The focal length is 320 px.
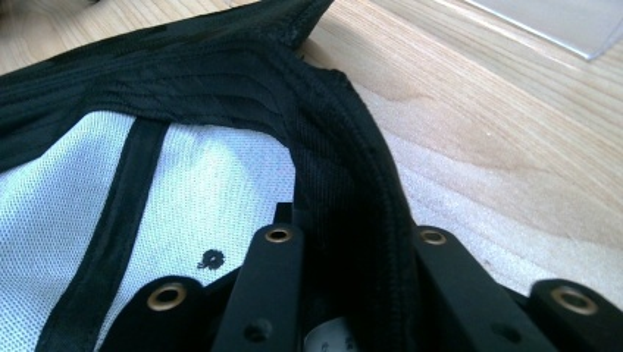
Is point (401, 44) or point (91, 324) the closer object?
point (91, 324)

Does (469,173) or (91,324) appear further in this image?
(469,173)

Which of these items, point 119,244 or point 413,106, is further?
point 413,106

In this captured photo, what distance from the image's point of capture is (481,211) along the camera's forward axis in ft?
0.380

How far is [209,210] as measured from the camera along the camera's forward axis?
0.366 ft

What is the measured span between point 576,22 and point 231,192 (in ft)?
0.509

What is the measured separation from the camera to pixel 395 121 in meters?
0.141

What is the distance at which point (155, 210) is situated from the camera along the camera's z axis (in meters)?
0.117

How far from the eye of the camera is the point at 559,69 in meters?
0.138

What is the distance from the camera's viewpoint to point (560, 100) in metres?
0.131

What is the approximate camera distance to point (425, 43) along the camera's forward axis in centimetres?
15.9

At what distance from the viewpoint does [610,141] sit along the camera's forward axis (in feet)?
0.392

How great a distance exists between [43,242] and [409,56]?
167mm

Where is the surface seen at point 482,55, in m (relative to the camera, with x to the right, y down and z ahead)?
(0.081, -0.057, 0.149)

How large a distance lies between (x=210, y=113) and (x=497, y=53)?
0.438ft

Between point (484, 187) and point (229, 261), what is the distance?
0.313 feet

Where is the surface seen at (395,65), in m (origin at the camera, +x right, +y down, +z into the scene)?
(0.042, -0.054, 0.156)

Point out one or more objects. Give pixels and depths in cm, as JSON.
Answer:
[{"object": "black cap", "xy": [222, 96], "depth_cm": 12.8}]
